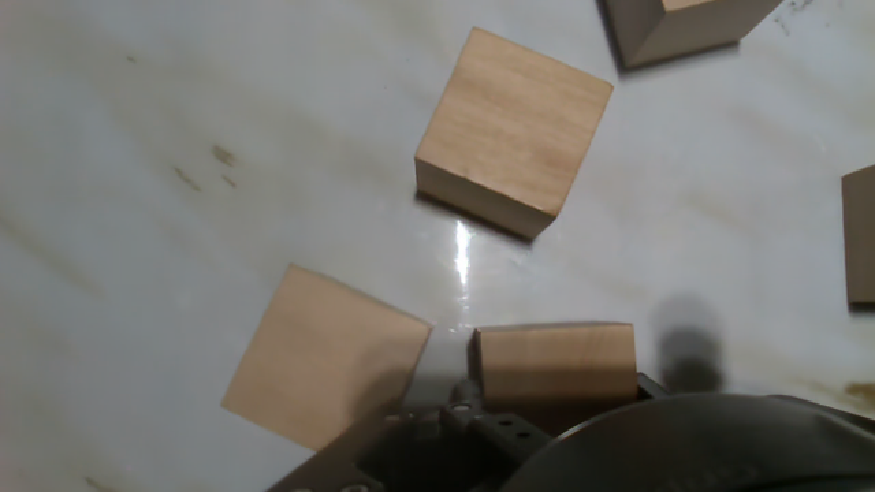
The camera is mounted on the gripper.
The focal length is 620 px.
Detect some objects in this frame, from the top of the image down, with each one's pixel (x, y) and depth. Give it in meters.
1. wooden block: [645, 32], 0.221 m
2. wooden block: [506, 141], 0.198 m
3. wooden block: [324, 356], 0.191 m
4. wooden block: [566, 362], 0.184 m

